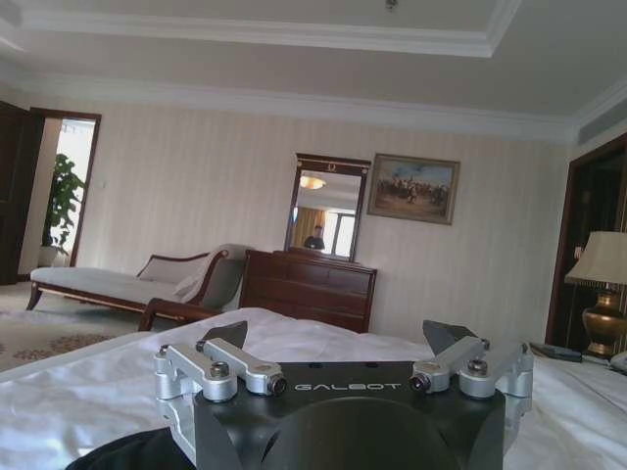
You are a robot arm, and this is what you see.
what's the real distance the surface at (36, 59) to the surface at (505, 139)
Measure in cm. 466.5 cm
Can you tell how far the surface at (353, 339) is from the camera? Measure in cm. 154.4 cm
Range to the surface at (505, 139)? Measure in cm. 349.6 cm
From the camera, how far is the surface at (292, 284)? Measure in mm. 3292 mm
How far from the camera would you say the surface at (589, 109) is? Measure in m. 3.101 m
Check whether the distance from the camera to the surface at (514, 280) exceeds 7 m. no
